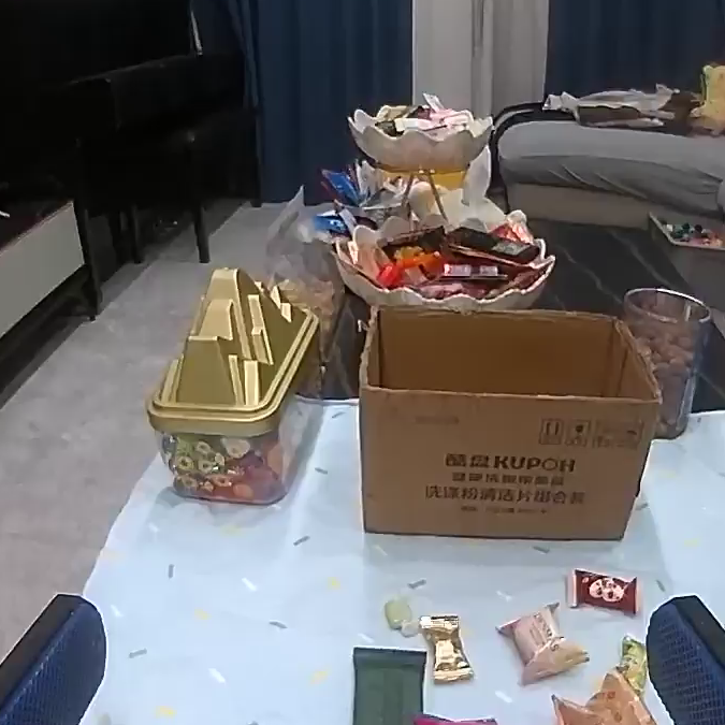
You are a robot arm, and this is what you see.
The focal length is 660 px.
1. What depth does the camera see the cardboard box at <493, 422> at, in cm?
49.1
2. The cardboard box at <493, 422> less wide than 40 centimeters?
yes
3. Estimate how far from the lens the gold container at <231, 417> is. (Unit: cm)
55.5
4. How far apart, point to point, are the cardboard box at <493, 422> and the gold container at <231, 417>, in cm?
22.1
